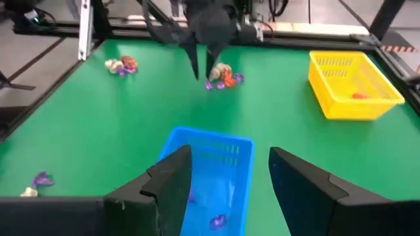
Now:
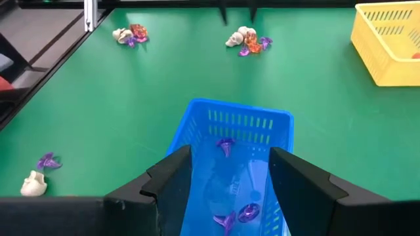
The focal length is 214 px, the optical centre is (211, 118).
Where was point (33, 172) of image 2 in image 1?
[28, 188]
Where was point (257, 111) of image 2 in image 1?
[227, 138]
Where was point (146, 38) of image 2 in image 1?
[135, 69]
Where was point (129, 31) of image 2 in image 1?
[120, 62]
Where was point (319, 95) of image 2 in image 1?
[281, 125]
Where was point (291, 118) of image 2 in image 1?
[253, 146]
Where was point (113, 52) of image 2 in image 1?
[104, 80]
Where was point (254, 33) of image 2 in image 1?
[229, 69]
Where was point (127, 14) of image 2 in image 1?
[118, 46]
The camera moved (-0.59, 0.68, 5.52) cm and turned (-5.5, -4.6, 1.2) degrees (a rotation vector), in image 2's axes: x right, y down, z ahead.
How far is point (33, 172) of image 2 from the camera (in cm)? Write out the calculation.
Match in image 1: (28, 188)
Lens distortion: small
Without the rotation = (28, 188) rotated by (5.5, 4.6, -1.2) degrees = (61, 166)
Parallax in x = 61 - 33 = 28 px
Pixels from centre = 61 - 211 = -150 px
Depth = (focal length · move right - pixels from centre · move ahead) / parallax = (214 · (-0.59) - (-150) · 5.52) / 28 = (-126.26 - (-828)) / 28 = 701.74 / 28 = 25.1 cm
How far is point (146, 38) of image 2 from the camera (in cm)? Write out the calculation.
Match in image 1: (135, 69)
Lens distortion: small
Without the rotation = (135, 69) rotated by (5.5, 4.6, -1.2) degrees = (151, 50)
Parallax in y = 50 - 38 = 12 px
Pixels from centre = 50 - 118 = -68 px
Depth = (focal length · move down - pixels from centre · move ahead) / parallax = (214 · 0.68 - (-68) · 5.52) / 12 = (145.52 - (-375.36)) / 12 = 520.88 / 12 = 43.4 cm
